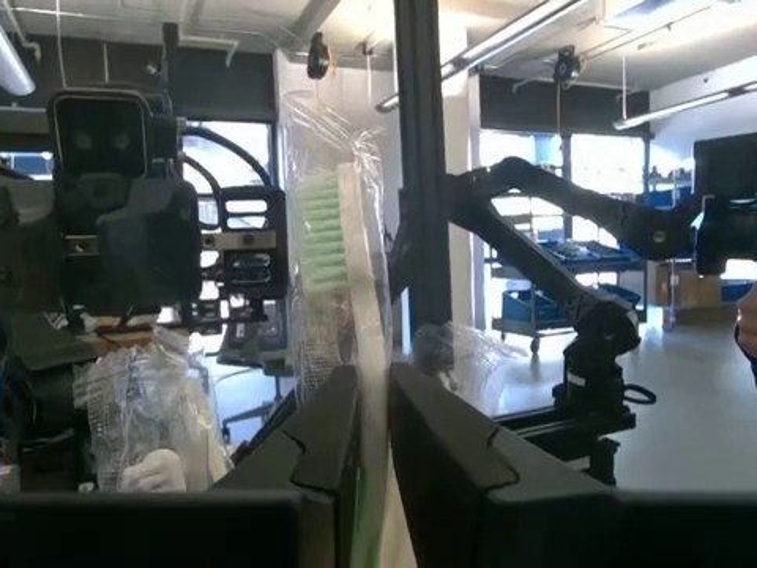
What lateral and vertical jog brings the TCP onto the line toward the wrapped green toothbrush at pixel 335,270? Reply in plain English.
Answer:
Just 0.9 cm left and 1.8 cm up.
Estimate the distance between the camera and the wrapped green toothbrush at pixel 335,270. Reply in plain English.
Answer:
The depth is 12.0 cm.
